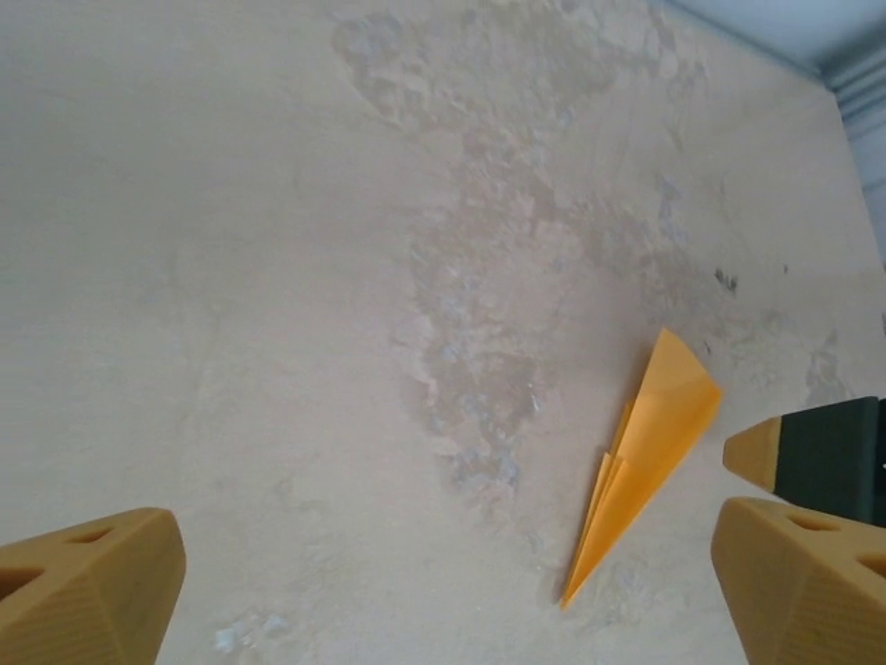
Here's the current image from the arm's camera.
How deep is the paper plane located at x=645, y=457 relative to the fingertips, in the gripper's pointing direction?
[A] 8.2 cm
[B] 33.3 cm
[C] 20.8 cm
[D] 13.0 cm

[C] 20.8 cm

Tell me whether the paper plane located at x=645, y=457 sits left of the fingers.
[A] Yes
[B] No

[B] No

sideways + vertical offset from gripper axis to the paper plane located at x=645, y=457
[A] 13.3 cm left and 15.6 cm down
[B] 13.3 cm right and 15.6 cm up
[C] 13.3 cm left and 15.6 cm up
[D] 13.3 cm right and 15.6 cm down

[D] 13.3 cm right and 15.6 cm down

